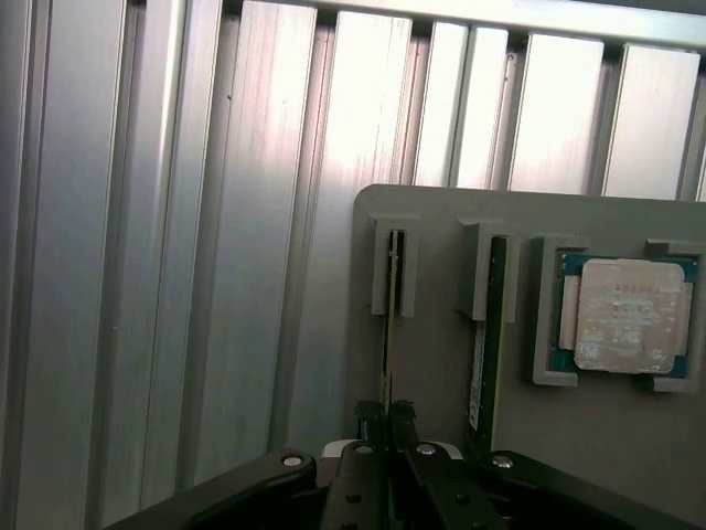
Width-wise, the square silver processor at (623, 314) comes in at 44 millimeters.
